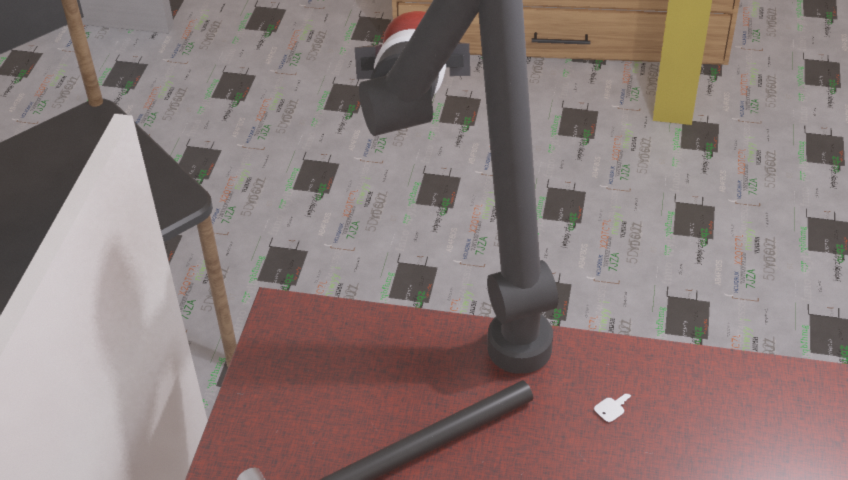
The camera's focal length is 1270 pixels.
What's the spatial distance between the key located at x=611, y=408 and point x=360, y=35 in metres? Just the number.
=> 2.18
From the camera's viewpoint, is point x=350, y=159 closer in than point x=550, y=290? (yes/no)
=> no
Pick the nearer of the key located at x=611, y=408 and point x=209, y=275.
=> key located at x=611, y=408
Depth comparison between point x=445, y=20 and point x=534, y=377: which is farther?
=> point x=534, y=377
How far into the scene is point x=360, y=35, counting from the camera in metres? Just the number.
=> 3.39
